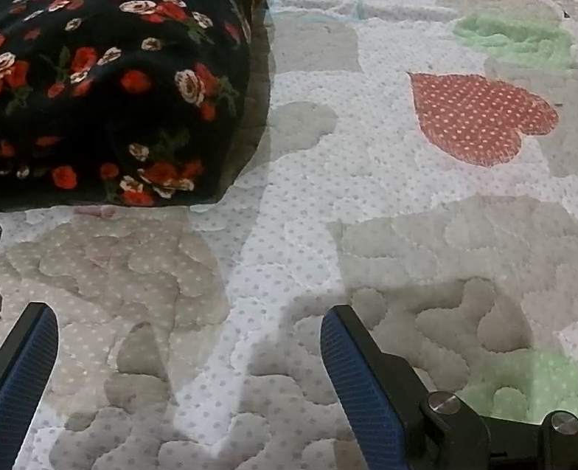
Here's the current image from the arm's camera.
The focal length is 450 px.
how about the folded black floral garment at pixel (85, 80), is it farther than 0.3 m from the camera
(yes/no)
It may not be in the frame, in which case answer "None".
no
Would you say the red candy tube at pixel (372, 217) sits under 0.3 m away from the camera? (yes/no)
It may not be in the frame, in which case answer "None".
None
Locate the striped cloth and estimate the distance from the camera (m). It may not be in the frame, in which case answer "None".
None
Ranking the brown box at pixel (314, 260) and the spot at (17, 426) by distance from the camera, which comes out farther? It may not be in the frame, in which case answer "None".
None
